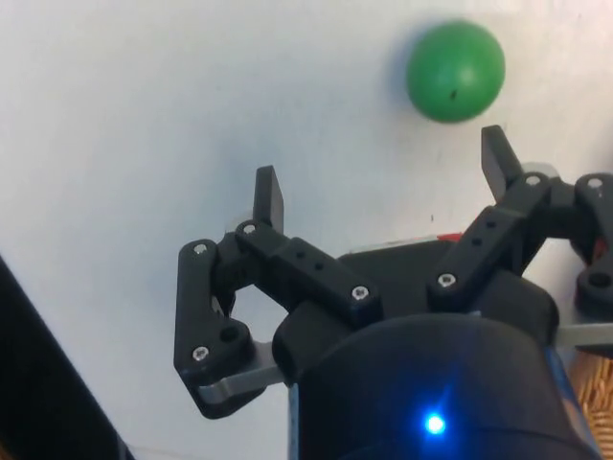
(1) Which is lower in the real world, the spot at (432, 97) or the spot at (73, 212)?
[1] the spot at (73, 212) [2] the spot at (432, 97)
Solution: [1]
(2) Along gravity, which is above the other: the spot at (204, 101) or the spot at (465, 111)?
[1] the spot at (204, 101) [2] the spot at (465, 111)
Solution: [2]
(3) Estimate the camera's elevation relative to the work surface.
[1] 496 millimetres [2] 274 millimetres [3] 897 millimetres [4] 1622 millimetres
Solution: [2]
